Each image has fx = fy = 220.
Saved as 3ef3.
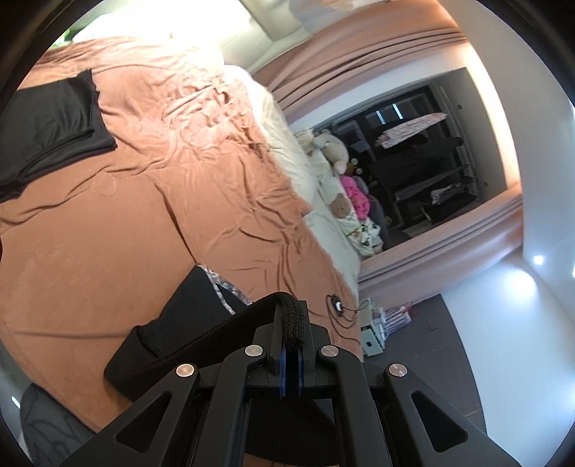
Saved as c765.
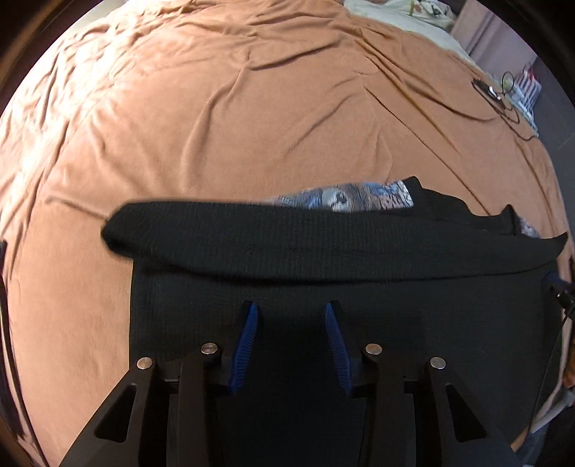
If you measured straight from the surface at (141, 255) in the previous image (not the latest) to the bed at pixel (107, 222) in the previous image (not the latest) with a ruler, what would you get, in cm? Around 8 centimeters, point to point.
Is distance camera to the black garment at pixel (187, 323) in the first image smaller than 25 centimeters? no
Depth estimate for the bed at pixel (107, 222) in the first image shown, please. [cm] The depth is 27 centimeters.
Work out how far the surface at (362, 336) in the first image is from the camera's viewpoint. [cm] Maybe 167 centimeters.
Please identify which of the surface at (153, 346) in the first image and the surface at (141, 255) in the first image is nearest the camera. The surface at (153, 346) in the first image is in front.
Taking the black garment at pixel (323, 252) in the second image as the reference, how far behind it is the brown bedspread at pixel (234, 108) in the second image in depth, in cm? By about 4 centimeters.
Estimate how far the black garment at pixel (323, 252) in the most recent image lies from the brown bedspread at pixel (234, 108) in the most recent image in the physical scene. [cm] ~15 centimeters
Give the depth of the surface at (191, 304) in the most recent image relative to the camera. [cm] The surface at (191, 304) in the most recent image sits about 11 centimeters away.
